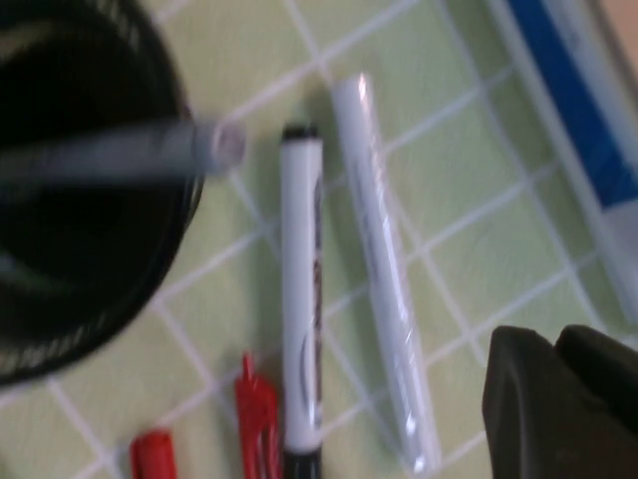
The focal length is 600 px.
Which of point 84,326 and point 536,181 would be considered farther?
point 536,181

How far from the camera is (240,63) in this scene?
8.68 inches

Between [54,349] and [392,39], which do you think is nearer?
[54,349]

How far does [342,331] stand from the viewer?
0.774ft

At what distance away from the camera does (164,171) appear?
0.109 metres

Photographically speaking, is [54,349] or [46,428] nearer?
[54,349]

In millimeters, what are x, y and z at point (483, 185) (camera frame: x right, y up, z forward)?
(67, 24, 235)

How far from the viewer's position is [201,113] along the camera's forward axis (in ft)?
0.726

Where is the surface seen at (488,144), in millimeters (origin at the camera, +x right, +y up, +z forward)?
(68, 40, 234)

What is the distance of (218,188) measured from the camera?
225 millimetres

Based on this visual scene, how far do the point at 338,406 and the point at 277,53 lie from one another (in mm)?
137

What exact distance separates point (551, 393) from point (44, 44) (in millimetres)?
175

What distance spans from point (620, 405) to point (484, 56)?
0.172 meters

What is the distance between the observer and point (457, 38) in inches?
8.95

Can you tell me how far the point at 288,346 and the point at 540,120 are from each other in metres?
0.129

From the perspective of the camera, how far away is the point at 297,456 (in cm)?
22.5

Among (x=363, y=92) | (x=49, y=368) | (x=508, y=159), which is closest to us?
(x=49, y=368)

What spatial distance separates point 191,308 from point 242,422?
47 millimetres

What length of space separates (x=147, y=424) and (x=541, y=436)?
18.4cm

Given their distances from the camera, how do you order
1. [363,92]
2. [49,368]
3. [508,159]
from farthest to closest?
[508,159]
[363,92]
[49,368]

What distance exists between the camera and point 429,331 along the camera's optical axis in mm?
240

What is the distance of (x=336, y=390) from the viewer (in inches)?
9.39

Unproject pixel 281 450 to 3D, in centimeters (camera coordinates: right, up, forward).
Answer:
(-1.2, -7.7, 23.1)
